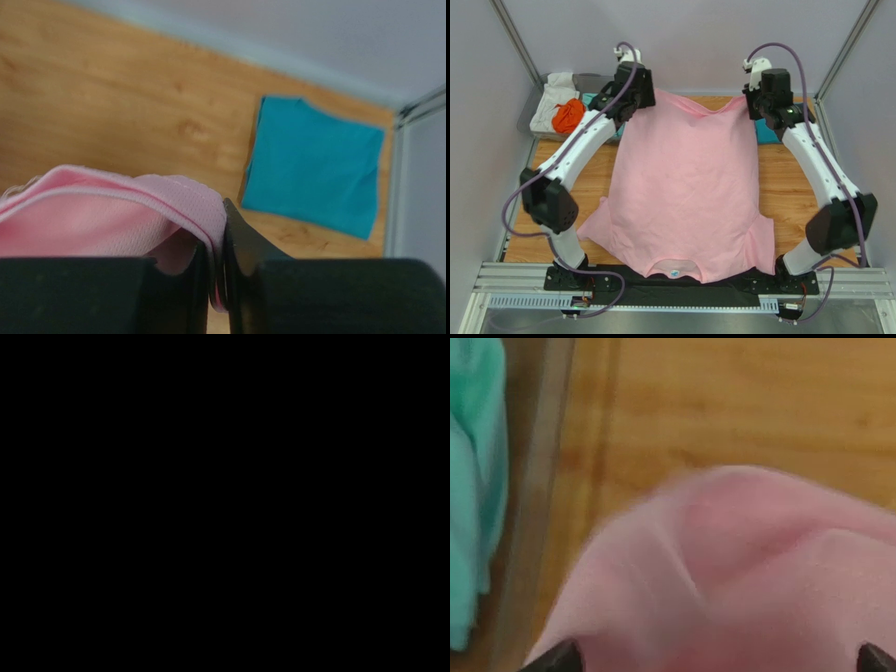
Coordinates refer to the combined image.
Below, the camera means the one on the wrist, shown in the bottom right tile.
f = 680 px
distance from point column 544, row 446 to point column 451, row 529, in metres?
Around 0.107 m
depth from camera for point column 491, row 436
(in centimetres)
Around 39.3 cm
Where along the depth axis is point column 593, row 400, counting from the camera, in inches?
Around 18.2 in
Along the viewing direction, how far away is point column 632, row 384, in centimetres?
Around 46.7 cm
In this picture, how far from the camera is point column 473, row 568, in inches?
Around 14.2 in
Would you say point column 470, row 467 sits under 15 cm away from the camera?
No
